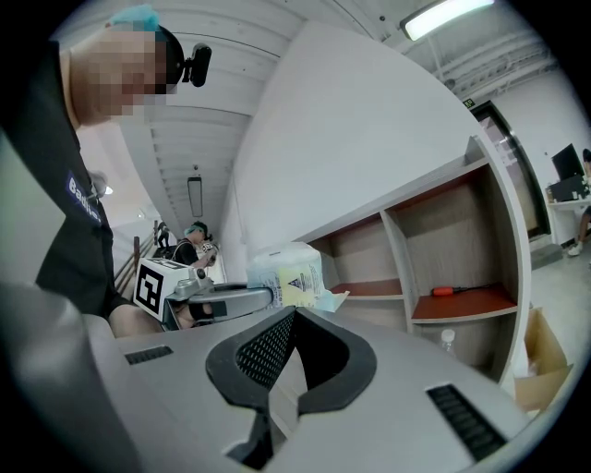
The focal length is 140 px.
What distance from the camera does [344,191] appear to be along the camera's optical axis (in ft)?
1.67

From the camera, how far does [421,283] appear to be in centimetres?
31.0

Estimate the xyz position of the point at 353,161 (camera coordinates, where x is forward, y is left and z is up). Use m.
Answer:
(0.458, -0.208, 0.277)

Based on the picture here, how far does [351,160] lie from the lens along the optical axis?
0.46 metres

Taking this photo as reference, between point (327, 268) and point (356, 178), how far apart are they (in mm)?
359

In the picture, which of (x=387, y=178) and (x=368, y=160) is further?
(x=368, y=160)

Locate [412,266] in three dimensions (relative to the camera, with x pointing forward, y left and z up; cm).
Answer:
(31.5, -31.8, -8.3)

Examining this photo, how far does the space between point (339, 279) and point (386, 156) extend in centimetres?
49.1

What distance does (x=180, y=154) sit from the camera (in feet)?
4.44

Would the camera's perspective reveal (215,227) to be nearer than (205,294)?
No

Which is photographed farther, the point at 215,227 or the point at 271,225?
the point at 215,227

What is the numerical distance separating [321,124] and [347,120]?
0.484ft

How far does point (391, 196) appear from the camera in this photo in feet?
1.18

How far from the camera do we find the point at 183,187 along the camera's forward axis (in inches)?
75.40

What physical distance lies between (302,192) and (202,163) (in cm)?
185.4

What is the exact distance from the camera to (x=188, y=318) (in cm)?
13.2

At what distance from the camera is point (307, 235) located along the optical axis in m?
0.71

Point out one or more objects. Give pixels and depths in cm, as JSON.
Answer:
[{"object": "pack", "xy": [287, 274], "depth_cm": 16.3}]
